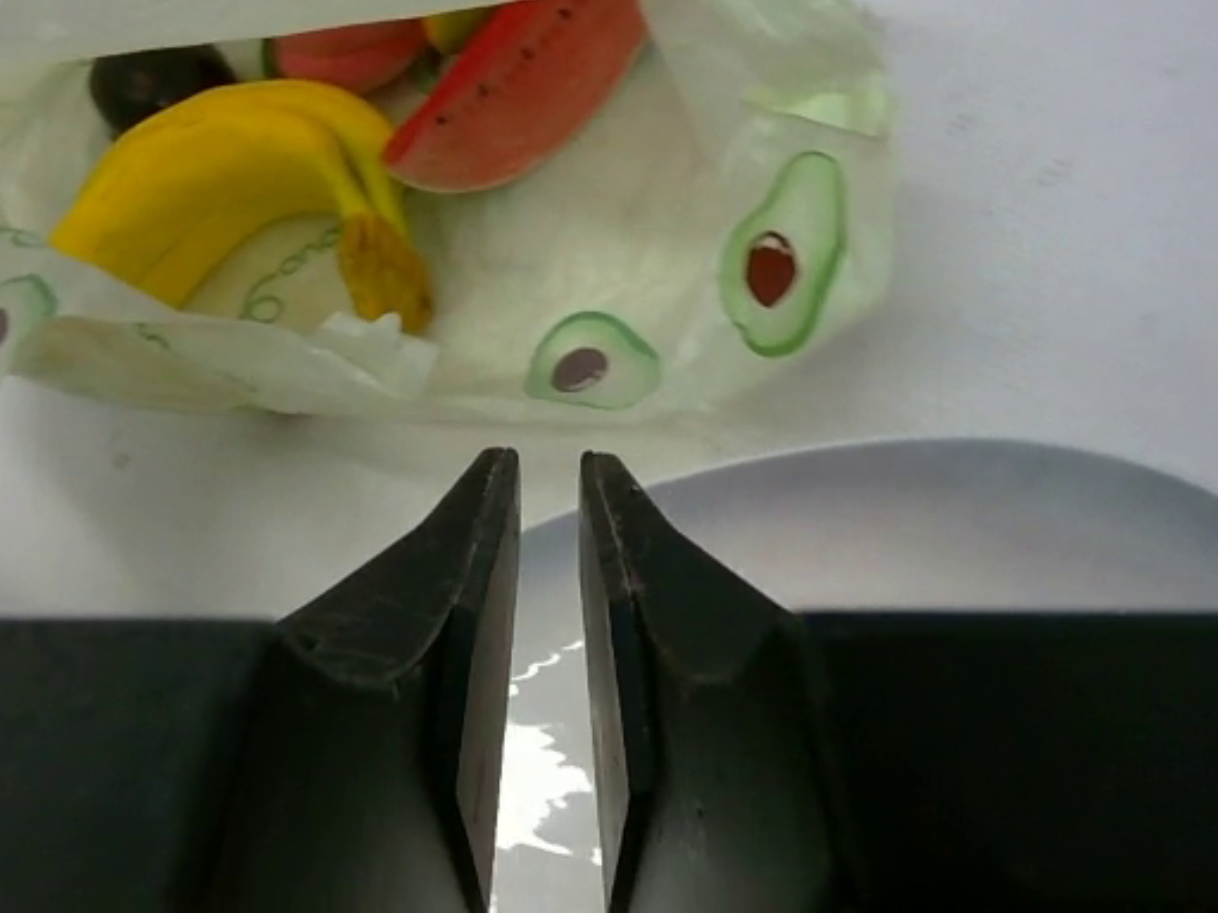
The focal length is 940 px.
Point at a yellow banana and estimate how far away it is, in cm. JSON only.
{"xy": [231, 186], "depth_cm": 36.9}
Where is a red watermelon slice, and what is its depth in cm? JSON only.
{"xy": [519, 70], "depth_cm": 33.9}
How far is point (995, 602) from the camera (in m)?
0.270
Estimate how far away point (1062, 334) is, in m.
0.305
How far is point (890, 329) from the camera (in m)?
0.322
